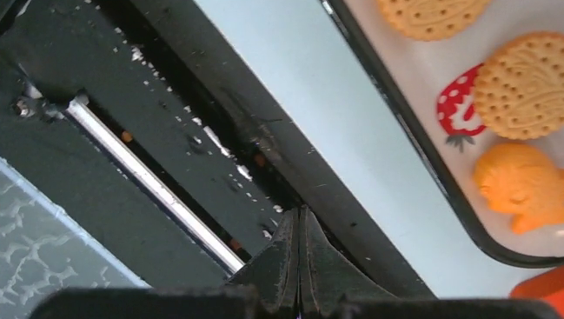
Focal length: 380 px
* **camera range to the spot at (132, 248) (centimetres):** 25.4
* **the spot at (411, 71) vs the spot at (434, 208) farther:** spot at (434, 208)
* **deeper of the spot at (534, 71) and the spot at (441, 269):** spot at (441, 269)
* **depth at the spot at (255, 167) (centimetres):** 22.2
* **the spot at (256, 232) observed depth (centimetres):** 23.6
